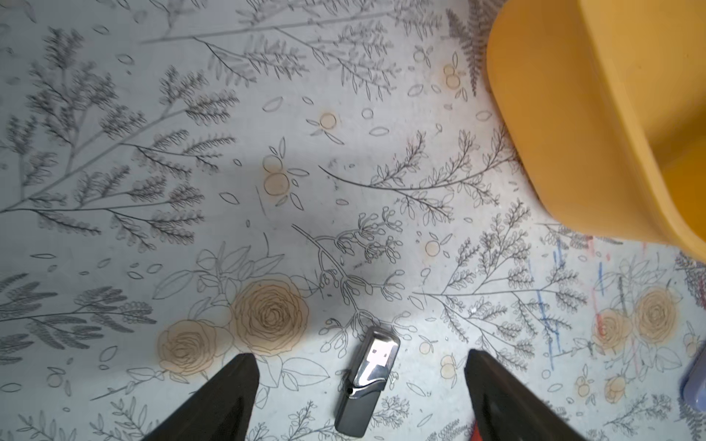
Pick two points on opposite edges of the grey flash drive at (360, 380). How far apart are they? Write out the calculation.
Actual span ≈ 2.0 cm
Edge pixels: (348, 375), (383, 390)
Apparent span = √((383 - 348)² + (390 - 375)²) = 38 px
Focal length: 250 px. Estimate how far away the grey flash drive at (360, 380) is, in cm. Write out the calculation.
Distance from the camera = focal length × actual span / apparent span = 250 × 2.0 / 38 = 13.2 cm
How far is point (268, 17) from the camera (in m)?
0.127
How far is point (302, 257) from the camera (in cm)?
13.3
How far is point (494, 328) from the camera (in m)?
0.154
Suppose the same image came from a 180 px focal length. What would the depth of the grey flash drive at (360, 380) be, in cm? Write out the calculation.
Distance from the camera = focal length × actual span / apparent span = 180 × 2.0 / 38 = 9.5 cm
